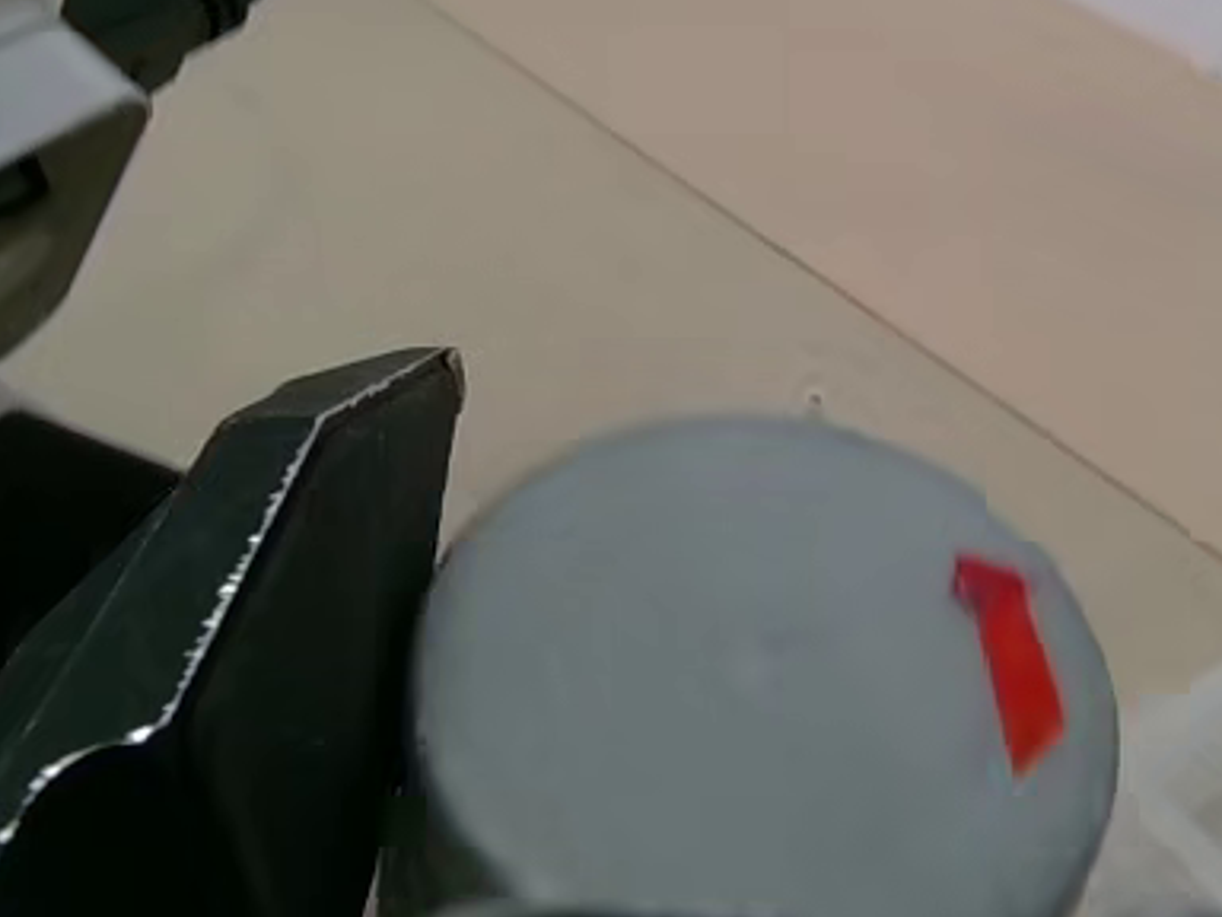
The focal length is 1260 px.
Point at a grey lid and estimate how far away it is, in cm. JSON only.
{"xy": [762, 682], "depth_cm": 7.2}
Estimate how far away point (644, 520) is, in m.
0.080
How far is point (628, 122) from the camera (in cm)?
47.5
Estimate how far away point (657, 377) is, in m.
0.344
